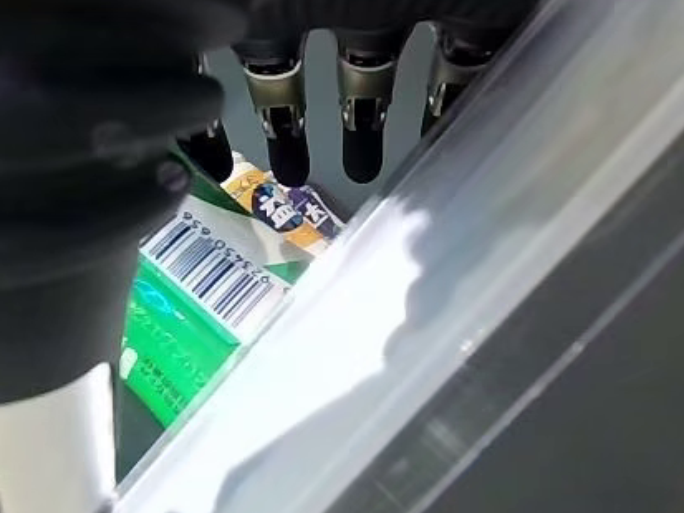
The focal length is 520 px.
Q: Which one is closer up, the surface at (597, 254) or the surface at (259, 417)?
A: surface at (597, 254)
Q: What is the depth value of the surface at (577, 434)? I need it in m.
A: 0.077
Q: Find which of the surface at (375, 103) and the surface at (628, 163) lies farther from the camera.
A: surface at (375, 103)
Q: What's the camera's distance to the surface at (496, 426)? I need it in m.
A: 0.078
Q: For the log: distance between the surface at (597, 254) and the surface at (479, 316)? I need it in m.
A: 0.016
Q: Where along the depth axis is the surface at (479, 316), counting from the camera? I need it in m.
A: 0.071
